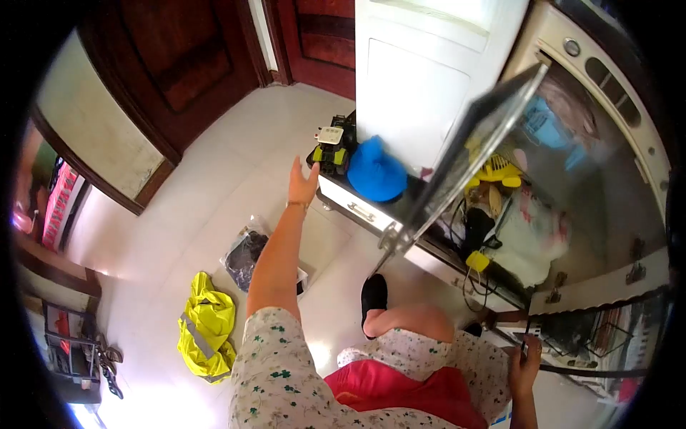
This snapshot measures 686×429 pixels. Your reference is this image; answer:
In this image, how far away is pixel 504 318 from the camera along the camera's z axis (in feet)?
1.89

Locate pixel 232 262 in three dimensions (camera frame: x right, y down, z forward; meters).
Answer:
(-0.441, 0.162, 0.734)

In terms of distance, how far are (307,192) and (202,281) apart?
0.70 m

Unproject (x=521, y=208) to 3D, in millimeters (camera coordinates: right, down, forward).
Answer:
(542, -36, 536)

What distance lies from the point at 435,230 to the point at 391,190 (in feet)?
0.53

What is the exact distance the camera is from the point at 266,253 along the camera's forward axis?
1.150 ft

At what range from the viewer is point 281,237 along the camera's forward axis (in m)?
0.38

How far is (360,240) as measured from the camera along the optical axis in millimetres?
774

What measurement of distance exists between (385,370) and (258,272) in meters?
0.28

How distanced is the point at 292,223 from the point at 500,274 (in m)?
0.56

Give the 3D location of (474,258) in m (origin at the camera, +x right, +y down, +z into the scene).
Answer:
(0.323, 0.100, 0.494)

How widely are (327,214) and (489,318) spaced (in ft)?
2.57

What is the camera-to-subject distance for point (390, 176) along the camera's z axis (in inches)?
22.41

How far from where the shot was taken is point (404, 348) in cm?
32.8

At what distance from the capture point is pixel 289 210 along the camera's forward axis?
43.3 cm

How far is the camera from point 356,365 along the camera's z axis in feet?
1.20

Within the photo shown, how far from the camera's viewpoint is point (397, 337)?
13.98 inches
